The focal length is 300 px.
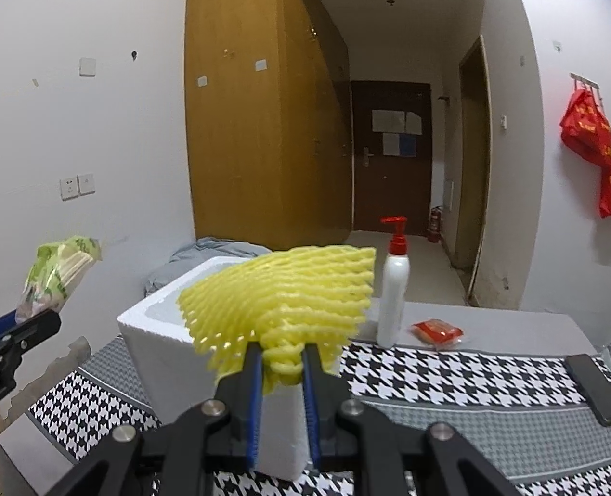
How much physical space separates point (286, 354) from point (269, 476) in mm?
224

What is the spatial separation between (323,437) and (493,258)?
2008mm

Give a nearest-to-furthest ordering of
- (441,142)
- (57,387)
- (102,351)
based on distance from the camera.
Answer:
(57,387) < (102,351) < (441,142)

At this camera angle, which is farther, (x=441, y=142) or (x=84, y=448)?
(x=441, y=142)

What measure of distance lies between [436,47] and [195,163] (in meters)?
3.422

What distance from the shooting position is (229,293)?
128 mm

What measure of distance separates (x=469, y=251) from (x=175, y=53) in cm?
287.7

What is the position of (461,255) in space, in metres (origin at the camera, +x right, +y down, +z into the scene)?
(1.546, 0.041, 2.642)

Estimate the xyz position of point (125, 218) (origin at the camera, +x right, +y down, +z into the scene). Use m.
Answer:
(-0.824, -0.153, 1.181)

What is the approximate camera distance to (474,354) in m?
0.397

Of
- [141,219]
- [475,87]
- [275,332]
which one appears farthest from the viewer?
[475,87]

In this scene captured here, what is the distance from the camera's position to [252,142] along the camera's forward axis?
1451 millimetres

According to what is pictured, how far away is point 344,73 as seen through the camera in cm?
307.7

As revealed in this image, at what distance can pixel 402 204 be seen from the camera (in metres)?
3.766

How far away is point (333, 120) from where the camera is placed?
2585mm

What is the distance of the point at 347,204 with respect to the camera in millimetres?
3579

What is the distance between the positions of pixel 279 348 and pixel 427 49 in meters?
4.251

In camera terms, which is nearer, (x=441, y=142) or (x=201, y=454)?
(x=201, y=454)

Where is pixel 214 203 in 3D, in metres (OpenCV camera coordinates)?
(-0.521, -0.264, 1.631)

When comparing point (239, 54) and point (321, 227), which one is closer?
point (239, 54)

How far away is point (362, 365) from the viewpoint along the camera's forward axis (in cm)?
39.7

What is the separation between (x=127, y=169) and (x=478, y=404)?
1473mm

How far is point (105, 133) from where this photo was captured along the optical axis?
39.17 inches
